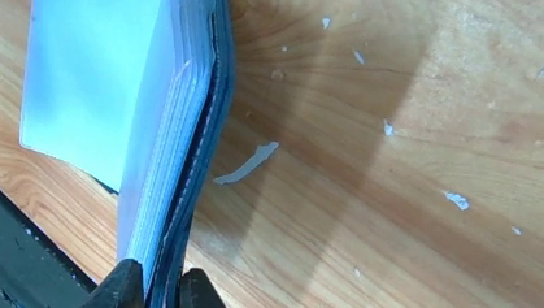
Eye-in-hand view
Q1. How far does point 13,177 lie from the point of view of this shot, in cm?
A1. 30.6 centimeters

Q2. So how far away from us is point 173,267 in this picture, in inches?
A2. 5.4 inches

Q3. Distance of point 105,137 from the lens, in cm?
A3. 22.4 centimeters

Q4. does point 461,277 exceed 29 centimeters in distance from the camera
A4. No

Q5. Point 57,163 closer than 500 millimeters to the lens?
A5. Yes

